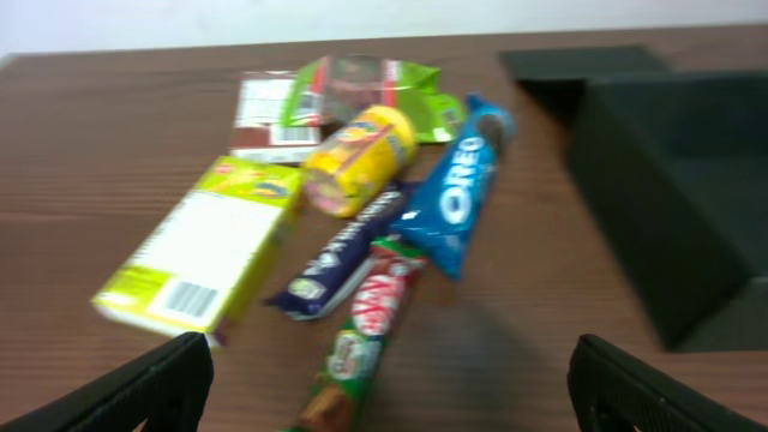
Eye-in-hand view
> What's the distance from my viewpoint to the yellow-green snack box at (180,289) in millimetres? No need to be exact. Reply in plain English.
The camera sees the yellow-green snack box at (180,289) at a depth of 237 mm.
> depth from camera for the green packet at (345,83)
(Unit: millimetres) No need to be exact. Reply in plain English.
The green packet at (345,83) has a depth from the camera of 396 mm.
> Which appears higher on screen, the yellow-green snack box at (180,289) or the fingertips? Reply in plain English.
In the photo, the yellow-green snack box at (180,289) appears higher than the fingertips.
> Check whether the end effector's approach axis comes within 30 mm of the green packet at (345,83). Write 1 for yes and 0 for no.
0
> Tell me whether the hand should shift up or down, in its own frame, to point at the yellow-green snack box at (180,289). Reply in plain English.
To aim directly at the yellow-green snack box at (180,289), the end effector must shift, in its own frame, down.
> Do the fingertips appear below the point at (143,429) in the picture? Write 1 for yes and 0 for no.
0.
